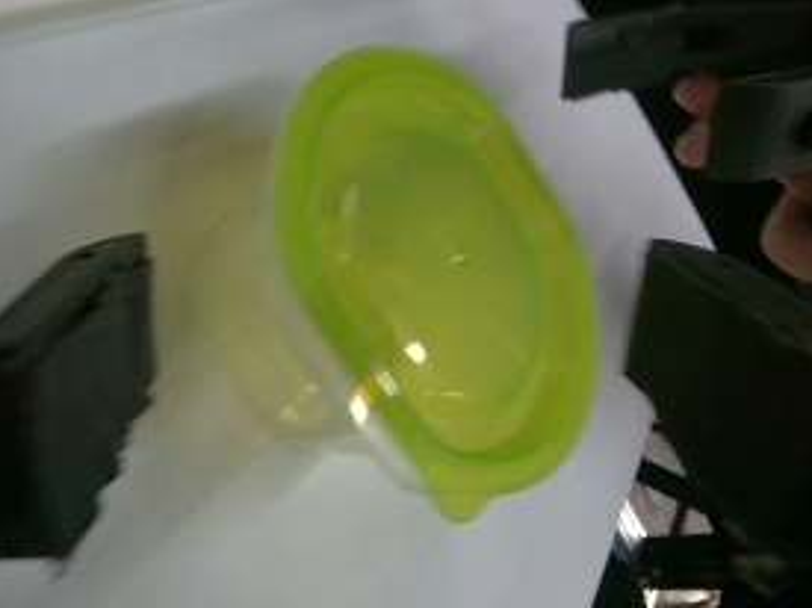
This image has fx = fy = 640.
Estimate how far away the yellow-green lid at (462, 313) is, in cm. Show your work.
Real size: about 9.9 cm
Endpoints: (325, 69), (550, 467)
Apparent size = sqrt((550 - 325)^2 + (467 - 69)^2) = 457 px
Depth = focal length * real size / apparent size = 640 * 9.9 / 457 = 13.9 cm
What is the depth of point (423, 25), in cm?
29.5
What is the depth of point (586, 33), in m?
0.20
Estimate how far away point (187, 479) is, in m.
0.15
